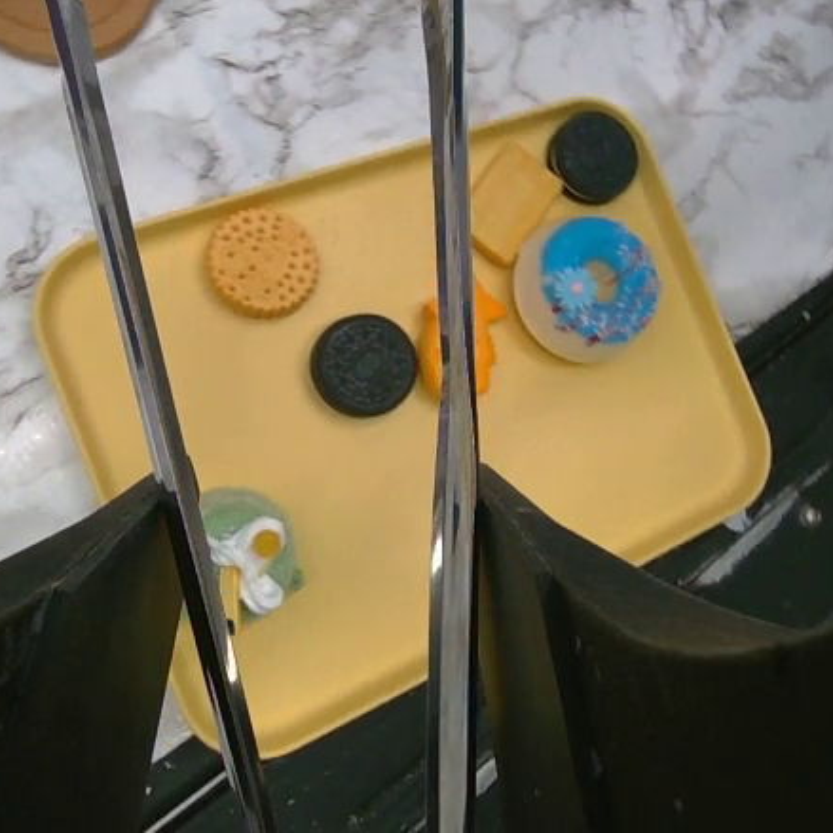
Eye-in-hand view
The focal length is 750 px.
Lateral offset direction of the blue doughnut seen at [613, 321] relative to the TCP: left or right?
right
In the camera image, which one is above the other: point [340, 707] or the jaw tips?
the jaw tips
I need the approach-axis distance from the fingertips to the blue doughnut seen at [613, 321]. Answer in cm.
15.6
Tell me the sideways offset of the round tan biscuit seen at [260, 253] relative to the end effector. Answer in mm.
36 left
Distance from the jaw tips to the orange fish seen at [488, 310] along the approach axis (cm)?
16.8
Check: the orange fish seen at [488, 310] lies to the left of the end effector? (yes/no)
no
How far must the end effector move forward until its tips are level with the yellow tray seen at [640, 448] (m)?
0.129
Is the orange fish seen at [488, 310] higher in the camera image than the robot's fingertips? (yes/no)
yes
